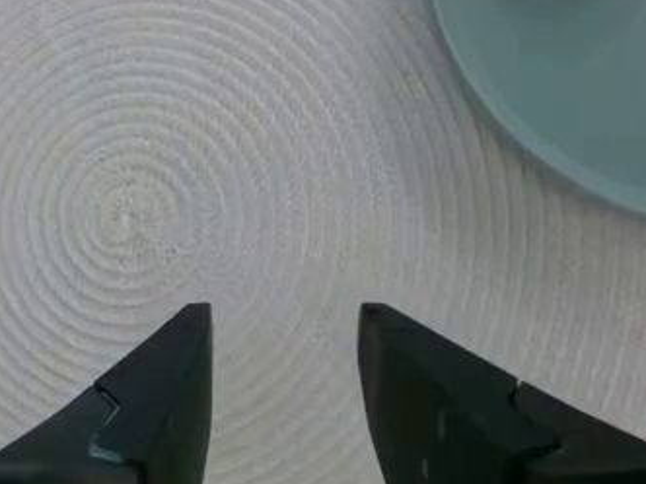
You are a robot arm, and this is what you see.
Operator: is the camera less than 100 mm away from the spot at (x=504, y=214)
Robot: no
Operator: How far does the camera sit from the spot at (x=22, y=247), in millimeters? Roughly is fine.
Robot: approximately 225 mm
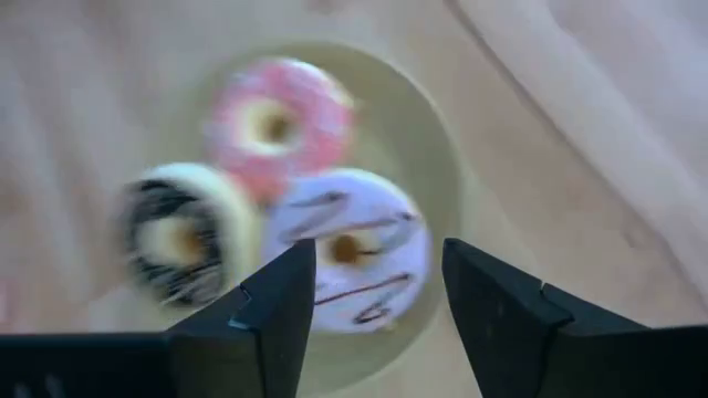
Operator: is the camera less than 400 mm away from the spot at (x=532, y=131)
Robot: yes
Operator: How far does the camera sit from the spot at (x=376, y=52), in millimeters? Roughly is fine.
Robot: approximately 228 mm
